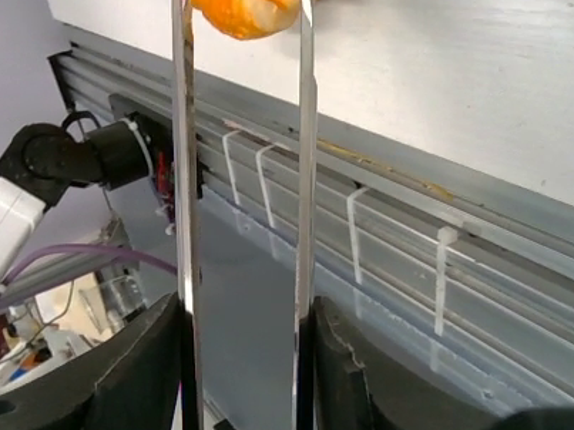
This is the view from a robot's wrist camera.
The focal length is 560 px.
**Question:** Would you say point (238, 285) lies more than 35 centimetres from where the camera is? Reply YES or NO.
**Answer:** YES

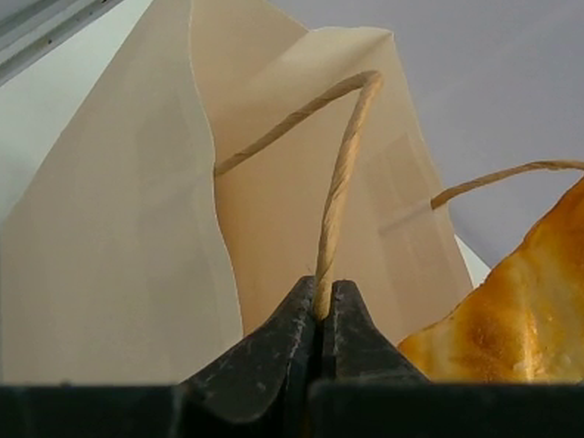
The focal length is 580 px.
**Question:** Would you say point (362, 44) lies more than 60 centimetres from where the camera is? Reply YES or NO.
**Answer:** NO

